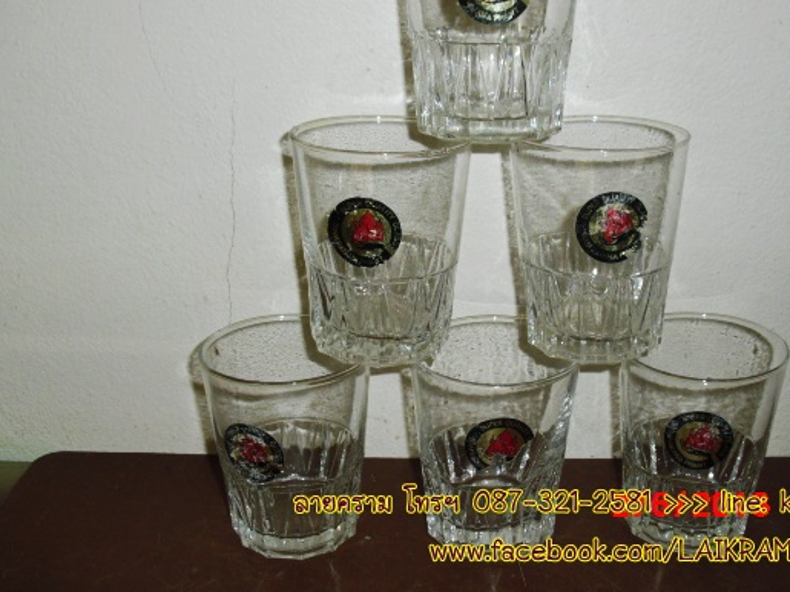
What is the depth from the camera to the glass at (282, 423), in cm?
32.9
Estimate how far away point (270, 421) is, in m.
0.30
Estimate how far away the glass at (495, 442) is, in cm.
32.8
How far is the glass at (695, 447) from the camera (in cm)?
33.2
